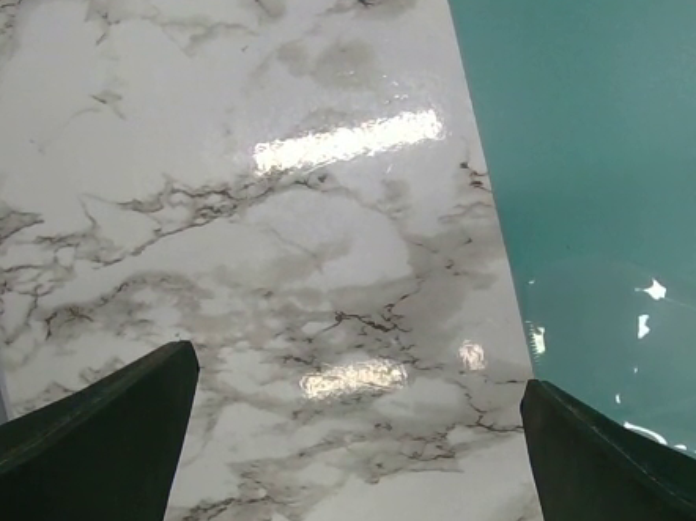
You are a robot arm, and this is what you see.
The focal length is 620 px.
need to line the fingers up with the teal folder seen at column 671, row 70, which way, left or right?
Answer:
right
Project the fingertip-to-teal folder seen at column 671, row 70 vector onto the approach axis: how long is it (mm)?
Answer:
172 millimeters
